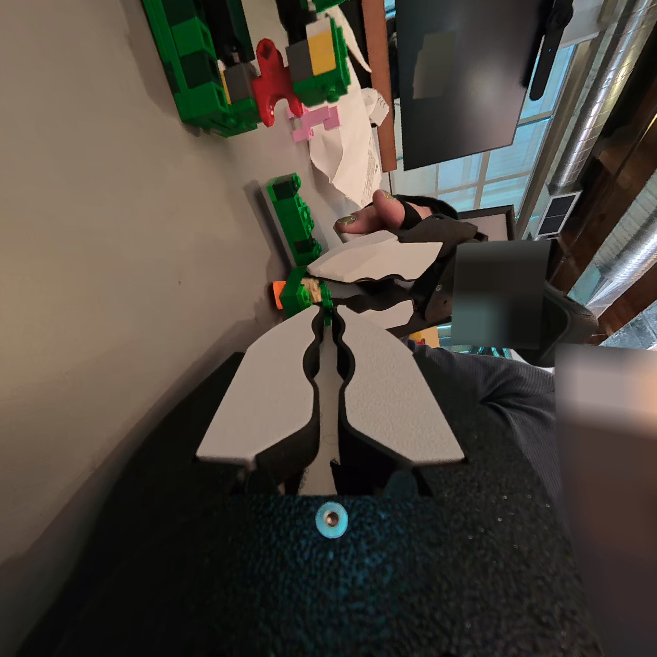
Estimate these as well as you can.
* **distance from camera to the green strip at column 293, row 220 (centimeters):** 15
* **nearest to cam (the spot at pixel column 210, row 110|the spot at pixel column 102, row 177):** spot at pixel column 102, row 177
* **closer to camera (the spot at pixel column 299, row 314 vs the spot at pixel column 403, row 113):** spot at pixel column 299, row 314
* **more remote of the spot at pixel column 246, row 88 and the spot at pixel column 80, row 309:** spot at pixel column 246, row 88
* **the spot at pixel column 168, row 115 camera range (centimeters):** 9
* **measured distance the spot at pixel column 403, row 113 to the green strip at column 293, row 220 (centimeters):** 288
